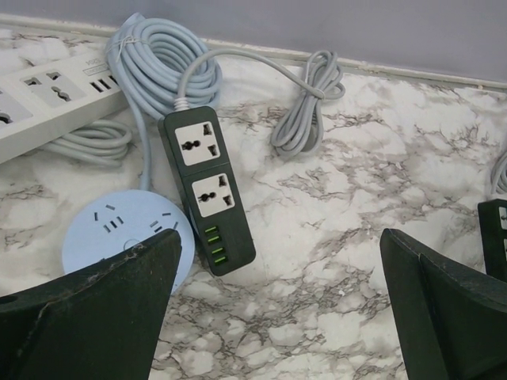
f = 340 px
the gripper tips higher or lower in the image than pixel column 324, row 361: higher
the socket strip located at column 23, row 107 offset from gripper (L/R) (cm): left: 20.4
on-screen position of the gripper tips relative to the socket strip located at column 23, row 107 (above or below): below
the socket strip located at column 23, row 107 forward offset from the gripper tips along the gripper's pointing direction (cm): 14.0
